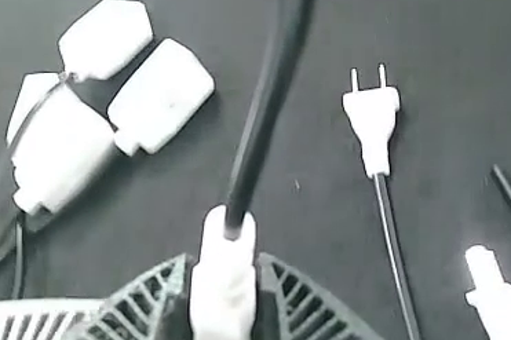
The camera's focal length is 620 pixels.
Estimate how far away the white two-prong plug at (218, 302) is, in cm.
12.0
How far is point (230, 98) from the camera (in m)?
0.313
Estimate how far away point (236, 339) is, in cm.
11.9
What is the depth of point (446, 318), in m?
0.228
